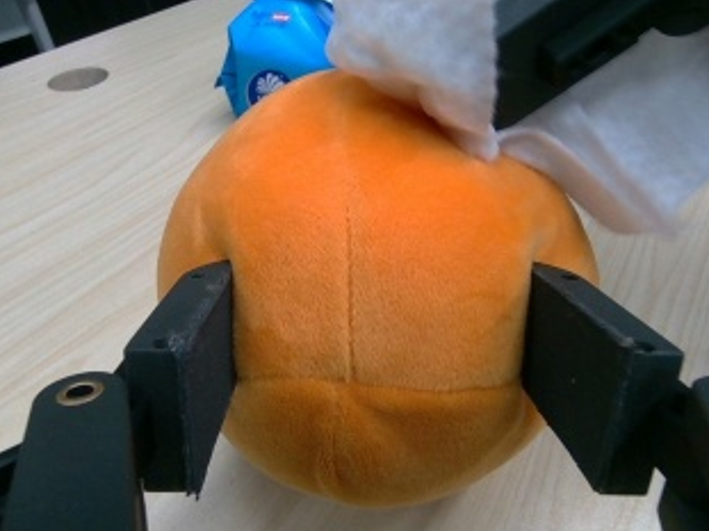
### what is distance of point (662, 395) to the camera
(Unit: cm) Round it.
7 centimetres

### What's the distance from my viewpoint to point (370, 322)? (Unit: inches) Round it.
3 inches

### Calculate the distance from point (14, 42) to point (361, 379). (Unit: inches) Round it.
83 inches

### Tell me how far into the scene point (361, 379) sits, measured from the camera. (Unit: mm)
81 millimetres

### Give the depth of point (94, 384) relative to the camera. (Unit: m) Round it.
0.06 metres

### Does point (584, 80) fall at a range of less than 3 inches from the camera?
nope

